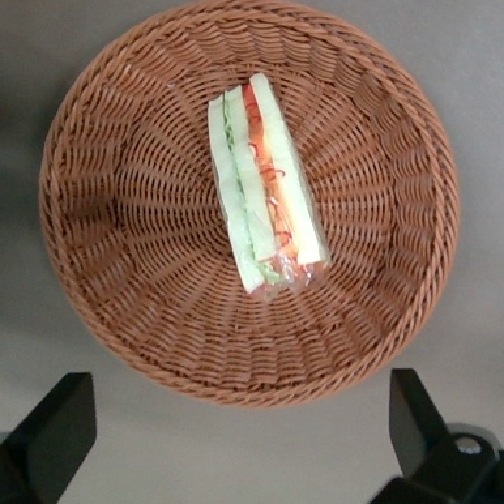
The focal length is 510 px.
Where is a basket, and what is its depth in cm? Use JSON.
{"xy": [136, 231], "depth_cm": 40.4}
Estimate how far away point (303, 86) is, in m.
0.369
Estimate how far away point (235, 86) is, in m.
0.371
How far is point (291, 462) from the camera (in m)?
0.461
